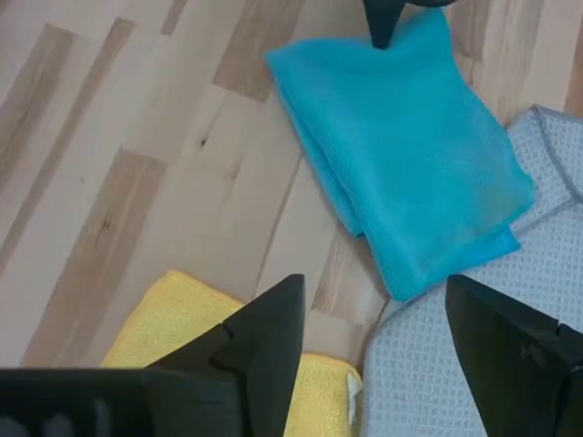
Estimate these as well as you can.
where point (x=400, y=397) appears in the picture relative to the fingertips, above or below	Below.
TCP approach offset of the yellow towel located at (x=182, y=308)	14.6 cm.
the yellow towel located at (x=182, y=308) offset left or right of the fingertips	12.3 cm to the left.
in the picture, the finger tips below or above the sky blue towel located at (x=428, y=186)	Below.
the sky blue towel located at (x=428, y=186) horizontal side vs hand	Right.
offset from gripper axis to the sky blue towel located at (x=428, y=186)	6.3 cm to the right, then 3.3 cm down.
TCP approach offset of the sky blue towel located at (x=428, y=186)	22.2 cm.
